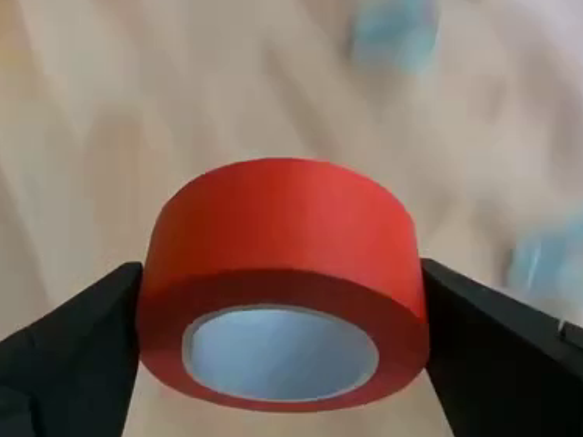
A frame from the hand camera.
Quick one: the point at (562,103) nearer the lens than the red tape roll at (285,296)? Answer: nope
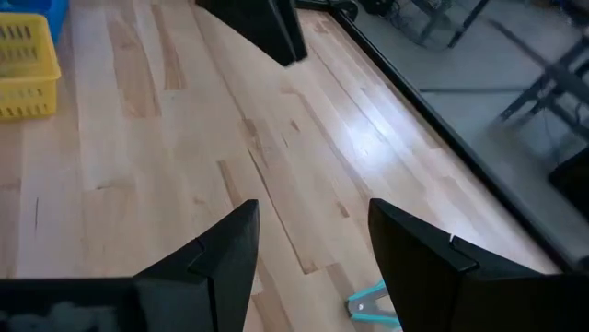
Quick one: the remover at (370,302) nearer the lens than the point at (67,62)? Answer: yep
